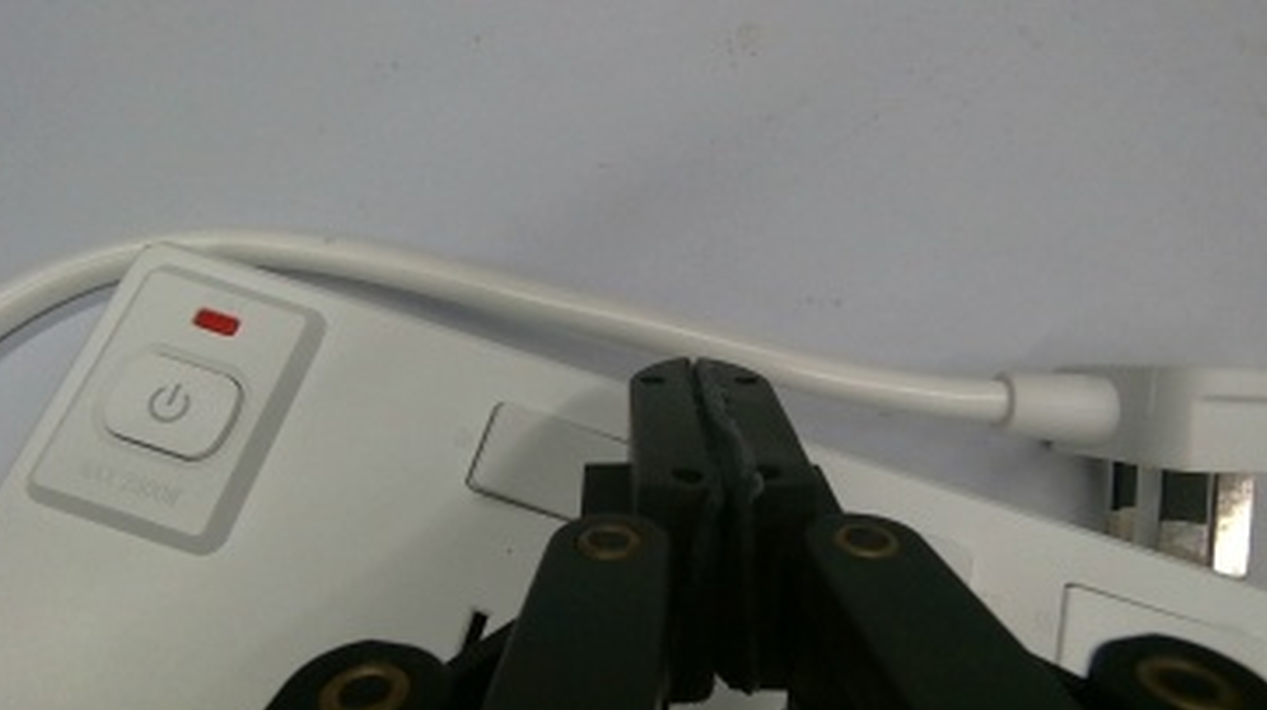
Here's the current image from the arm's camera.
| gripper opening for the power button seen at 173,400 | 1.8 cm. |
